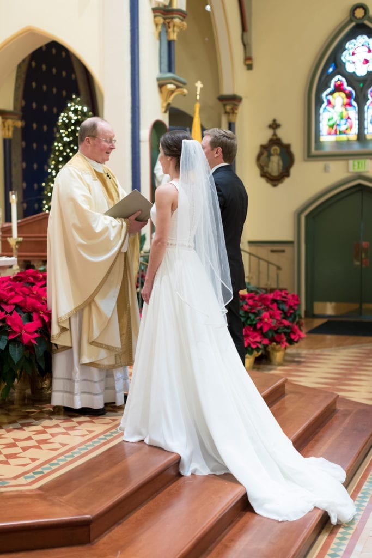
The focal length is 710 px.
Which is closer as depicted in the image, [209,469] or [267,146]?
[209,469]

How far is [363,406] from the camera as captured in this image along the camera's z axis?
19.7 feet

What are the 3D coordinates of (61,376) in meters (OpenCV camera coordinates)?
(-0.80, 0.63, 4.62)

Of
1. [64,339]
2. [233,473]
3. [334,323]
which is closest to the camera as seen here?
[233,473]

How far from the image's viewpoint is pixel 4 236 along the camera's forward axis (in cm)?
941

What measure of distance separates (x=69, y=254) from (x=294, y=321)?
3.99m

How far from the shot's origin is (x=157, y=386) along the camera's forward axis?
3.83 metres

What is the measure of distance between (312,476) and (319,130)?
9.91 m

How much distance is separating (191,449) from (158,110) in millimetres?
5782

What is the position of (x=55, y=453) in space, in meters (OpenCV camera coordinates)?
(-0.72, 0.97, 3.96)

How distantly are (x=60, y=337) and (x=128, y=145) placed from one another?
4.30m

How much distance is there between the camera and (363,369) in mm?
7742

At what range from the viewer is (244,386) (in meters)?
3.96

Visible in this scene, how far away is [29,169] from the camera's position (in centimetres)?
1223

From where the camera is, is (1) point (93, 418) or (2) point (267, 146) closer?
(1) point (93, 418)

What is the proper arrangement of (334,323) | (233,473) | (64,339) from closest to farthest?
(233,473) < (64,339) < (334,323)

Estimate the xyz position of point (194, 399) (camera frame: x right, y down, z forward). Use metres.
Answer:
(0.05, 0.65, 3.85)

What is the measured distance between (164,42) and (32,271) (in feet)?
14.3

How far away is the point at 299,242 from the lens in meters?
13.0

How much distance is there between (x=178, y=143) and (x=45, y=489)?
74.6 inches

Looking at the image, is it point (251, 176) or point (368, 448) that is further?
point (251, 176)

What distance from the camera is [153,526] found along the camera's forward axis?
316 cm

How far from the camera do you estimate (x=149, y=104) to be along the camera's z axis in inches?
336
